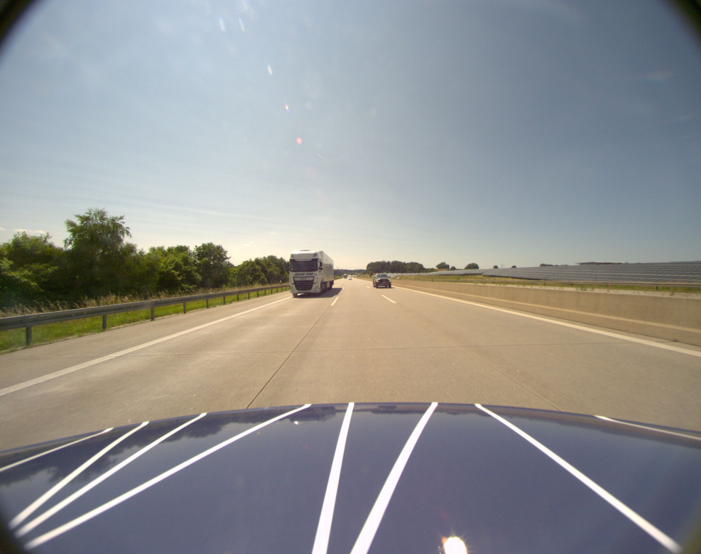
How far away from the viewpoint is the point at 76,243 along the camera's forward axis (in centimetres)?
2464

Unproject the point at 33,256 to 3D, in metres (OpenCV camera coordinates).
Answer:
(-30.12, -2.15, 23.30)

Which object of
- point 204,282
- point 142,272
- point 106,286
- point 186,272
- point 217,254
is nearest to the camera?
point 106,286

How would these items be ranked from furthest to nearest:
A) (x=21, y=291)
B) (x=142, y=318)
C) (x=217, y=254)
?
1. (x=217, y=254)
2. (x=21, y=291)
3. (x=142, y=318)

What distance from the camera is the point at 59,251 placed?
81.7 feet

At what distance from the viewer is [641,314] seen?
5673 mm

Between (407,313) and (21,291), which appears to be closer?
(407,313)

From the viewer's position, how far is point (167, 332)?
819cm

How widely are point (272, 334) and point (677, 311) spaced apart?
30.9ft

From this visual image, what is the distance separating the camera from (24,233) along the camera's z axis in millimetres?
24455

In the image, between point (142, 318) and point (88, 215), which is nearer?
point (142, 318)

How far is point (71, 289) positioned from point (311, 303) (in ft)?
89.6

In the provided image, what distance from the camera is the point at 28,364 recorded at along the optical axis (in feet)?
17.5

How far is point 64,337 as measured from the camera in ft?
25.6

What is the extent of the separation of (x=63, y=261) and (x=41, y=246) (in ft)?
7.01

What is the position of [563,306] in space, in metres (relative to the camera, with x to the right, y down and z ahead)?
(6.67, 0.85, 7.78)

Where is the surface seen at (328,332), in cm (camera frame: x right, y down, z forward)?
(-71, 158, 746)

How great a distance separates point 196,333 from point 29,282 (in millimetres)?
25553

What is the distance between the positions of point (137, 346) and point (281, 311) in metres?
6.23

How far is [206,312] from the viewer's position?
12.8 m

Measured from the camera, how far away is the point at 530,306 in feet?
30.2

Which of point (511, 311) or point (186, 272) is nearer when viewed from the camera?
point (511, 311)

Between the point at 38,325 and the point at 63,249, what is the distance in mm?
28999
